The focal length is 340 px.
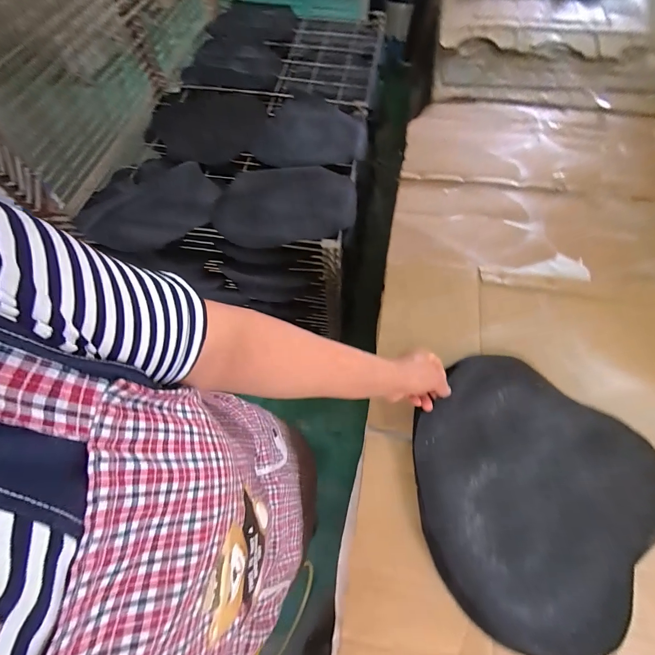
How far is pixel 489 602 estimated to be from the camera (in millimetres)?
427

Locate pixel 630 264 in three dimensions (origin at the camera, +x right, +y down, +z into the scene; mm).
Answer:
(648, -134, 723)

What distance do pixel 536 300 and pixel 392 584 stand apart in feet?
1.775

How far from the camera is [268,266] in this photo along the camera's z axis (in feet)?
2.752

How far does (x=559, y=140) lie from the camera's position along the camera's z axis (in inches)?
35.89

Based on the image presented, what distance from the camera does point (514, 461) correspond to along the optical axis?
0.497 m

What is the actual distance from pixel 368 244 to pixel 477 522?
3.706 feet

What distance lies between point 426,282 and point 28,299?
629 mm

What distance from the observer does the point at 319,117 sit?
1045mm

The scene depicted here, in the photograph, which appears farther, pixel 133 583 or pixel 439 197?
pixel 439 197

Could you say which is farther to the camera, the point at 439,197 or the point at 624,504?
the point at 439,197

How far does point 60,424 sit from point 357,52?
1.531m

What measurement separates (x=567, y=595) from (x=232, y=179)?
1.007 metres

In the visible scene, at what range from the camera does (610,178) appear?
805mm

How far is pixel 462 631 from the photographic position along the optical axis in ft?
1.401

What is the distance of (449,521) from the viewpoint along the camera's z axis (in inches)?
18.36

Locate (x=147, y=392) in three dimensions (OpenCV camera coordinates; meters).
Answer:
(-0.105, 0.038, 0.198)

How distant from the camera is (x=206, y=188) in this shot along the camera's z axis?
2.876 feet

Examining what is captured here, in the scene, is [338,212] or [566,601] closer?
[566,601]

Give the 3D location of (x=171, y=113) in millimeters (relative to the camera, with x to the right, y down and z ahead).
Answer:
(-481, -661, 1045)

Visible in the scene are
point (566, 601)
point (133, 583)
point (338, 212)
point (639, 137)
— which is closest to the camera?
point (133, 583)

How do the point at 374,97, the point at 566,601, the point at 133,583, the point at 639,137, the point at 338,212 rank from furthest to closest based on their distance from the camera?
the point at 374,97, the point at 639,137, the point at 338,212, the point at 566,601, the point at 133,583

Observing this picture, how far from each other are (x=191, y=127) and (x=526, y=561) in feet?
4.083
